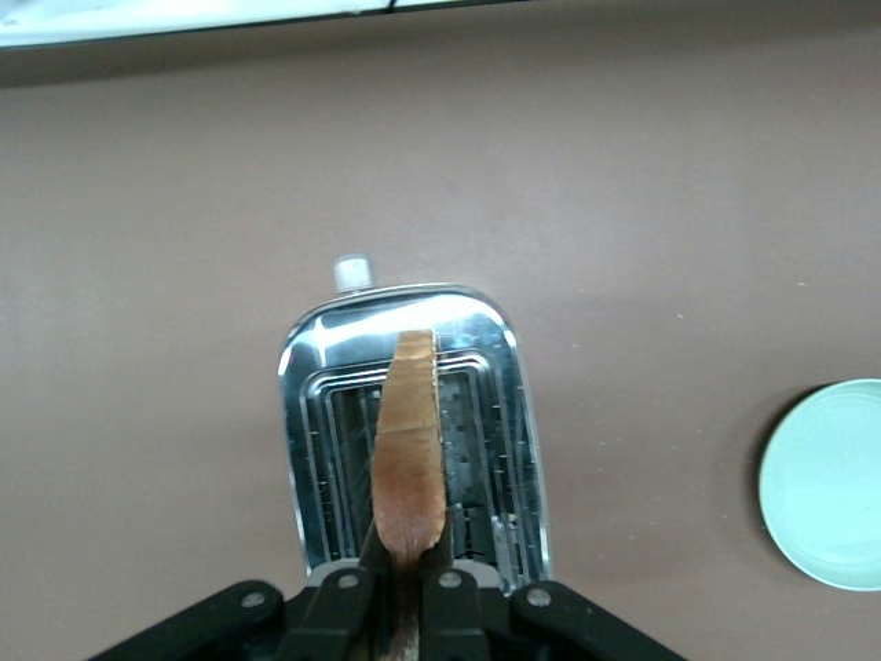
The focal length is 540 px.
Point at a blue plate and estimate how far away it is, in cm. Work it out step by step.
Pixel: (821, 464)
Edge pixels: (819, 391), (819, 580)
Apparent size = 580 − 391 = 189 px
Physical size ≈ 17.7 cm
Depth = focal length × physical size / apparent size = 540 × 17.7 / 189 = 50.6 cm
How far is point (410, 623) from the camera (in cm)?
12.4
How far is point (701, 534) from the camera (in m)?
0.513
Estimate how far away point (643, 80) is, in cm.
49.9
